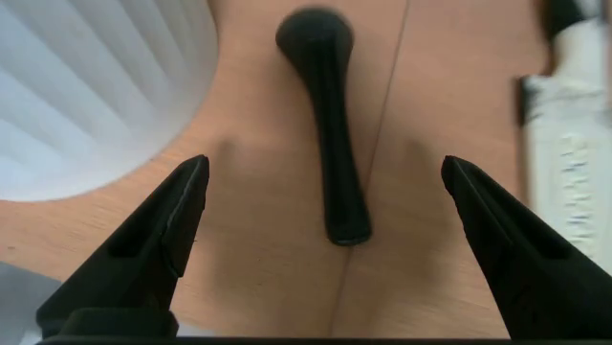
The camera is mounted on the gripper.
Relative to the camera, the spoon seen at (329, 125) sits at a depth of 18.6 cm.
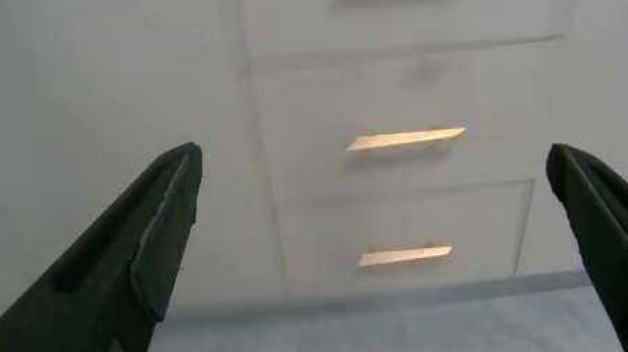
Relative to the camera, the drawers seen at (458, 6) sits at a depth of 55.8 cm.
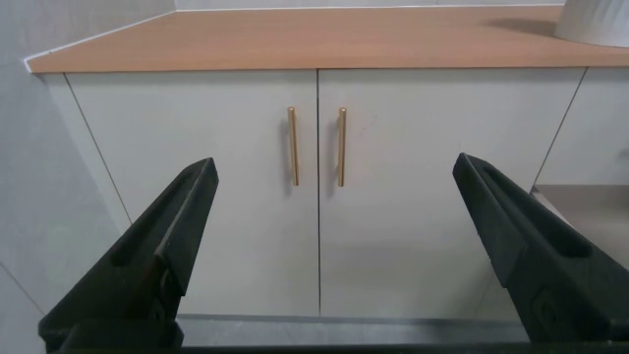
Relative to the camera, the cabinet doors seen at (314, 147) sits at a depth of 56.7 cm.
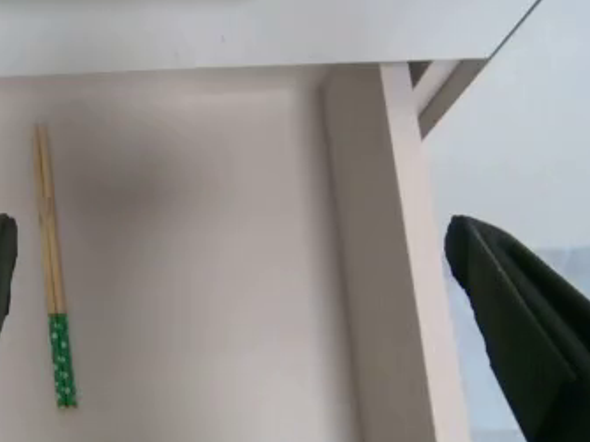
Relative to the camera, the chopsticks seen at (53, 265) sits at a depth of 44.1 cm.
